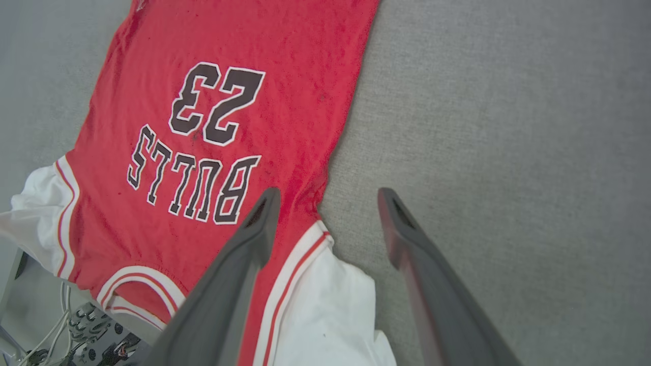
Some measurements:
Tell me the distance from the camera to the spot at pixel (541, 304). 6.4 in
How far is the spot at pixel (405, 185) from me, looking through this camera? 7.7 in
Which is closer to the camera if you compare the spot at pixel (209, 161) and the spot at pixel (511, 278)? The spot at pixel (511, 278)
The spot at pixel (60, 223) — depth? 10.9 in
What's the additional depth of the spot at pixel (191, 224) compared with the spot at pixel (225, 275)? 6.6 in
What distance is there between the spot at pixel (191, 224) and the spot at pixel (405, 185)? 7.8 in
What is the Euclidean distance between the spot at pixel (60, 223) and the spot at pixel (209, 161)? 8.4 in
